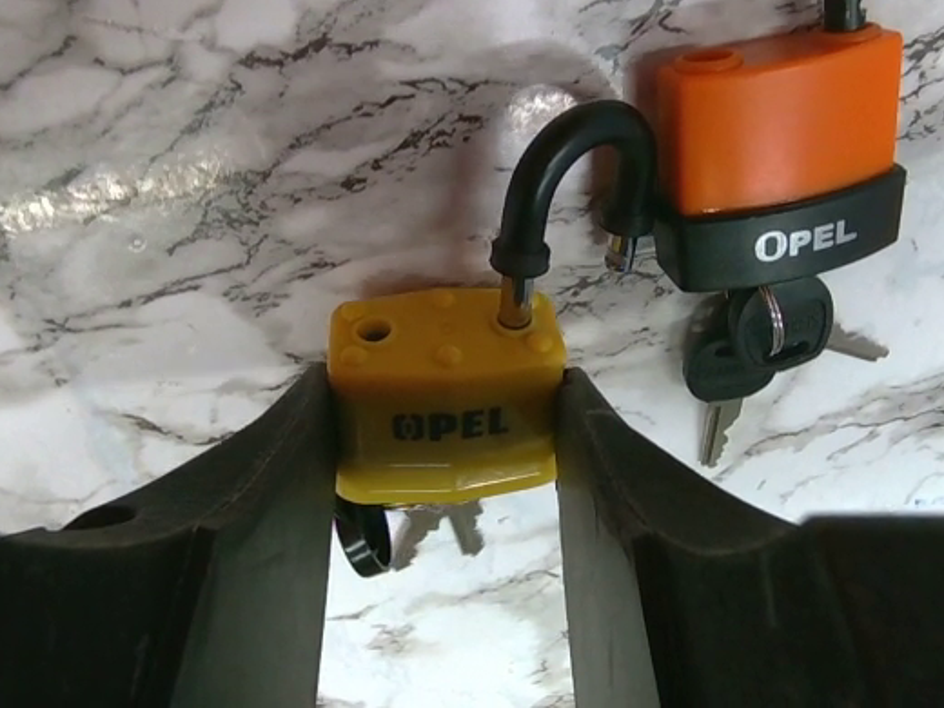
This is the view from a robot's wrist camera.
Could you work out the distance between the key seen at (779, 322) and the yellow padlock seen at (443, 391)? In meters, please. 0.072
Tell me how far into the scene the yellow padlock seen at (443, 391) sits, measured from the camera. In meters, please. 0.128
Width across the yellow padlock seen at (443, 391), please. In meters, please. 0.040
